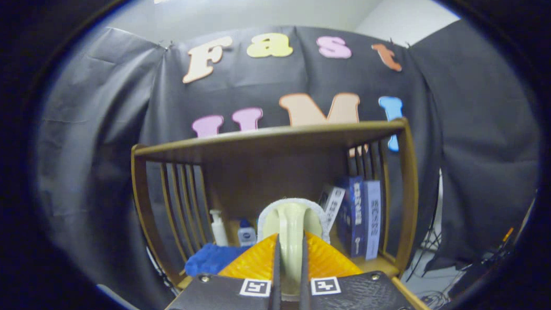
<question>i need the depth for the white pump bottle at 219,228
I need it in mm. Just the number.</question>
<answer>493</answer>
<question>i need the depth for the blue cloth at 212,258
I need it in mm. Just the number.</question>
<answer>349</answer>
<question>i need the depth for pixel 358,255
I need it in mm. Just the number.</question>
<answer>342</answer>
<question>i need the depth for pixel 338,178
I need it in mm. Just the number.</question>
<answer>462</answer>
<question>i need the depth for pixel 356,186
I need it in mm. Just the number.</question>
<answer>371</answer>
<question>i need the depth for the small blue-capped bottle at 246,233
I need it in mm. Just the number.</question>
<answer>499</answer>
